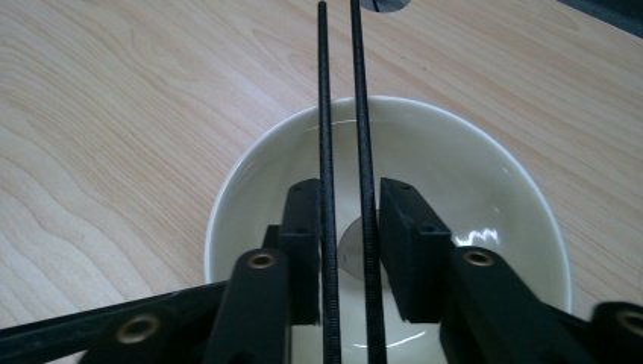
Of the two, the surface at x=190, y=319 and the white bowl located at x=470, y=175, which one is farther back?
The white bowl located at x=470, y=175.
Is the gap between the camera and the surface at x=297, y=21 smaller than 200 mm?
No.
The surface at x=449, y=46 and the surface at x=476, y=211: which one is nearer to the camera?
The surface at x=476, y=211.
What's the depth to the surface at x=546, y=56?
242 mm.
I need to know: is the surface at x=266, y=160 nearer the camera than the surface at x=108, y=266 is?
Yes.
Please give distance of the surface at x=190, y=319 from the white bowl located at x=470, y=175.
120 mm.
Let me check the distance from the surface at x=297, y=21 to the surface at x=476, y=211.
197 mm.
